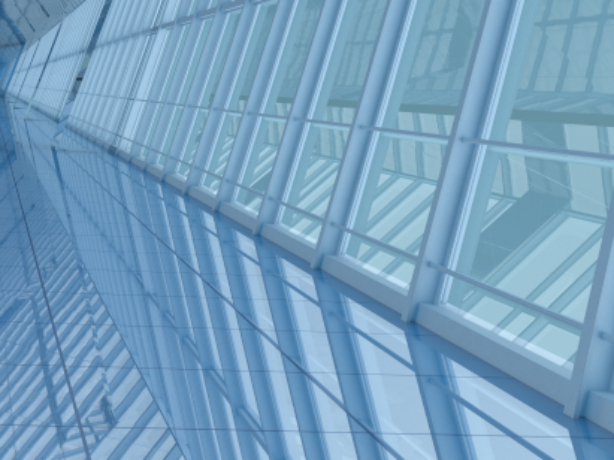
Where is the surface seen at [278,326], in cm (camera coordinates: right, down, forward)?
(-15, 45, 704)

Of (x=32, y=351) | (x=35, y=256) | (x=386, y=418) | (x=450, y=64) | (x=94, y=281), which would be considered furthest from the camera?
(x=450, y=64)

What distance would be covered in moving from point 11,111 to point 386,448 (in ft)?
163

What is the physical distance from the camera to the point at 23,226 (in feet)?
35.4

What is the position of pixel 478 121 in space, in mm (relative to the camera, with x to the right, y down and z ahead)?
(962, -586, 7490)

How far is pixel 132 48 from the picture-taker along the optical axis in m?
23.3

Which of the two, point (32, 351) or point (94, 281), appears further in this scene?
point (94, 281)

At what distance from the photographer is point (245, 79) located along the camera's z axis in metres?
25.8

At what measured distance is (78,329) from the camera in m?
6.55

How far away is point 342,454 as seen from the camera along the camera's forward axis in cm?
473

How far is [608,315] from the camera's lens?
556cm

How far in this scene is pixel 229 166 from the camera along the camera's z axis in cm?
1325

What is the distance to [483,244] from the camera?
29.4m

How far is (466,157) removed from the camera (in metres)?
7.49

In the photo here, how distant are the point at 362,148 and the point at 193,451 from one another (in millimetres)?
5025

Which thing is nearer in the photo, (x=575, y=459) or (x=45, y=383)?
(x=575, y=459)

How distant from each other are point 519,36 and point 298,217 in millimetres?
8700

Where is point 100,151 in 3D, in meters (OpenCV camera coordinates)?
(-3.61, -1.24, 23.38)

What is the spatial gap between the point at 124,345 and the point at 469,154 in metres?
2.31

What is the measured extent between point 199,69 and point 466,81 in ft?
32.8

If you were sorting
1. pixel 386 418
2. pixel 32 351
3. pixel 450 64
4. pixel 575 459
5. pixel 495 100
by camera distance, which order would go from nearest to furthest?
1. pixel 575 459
2. pixel 386 418
3. pixel 32 351
4. pixel 450 64
5. pixel 495 100

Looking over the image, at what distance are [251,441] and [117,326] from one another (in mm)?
2048

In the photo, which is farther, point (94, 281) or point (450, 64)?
point (450, 64)
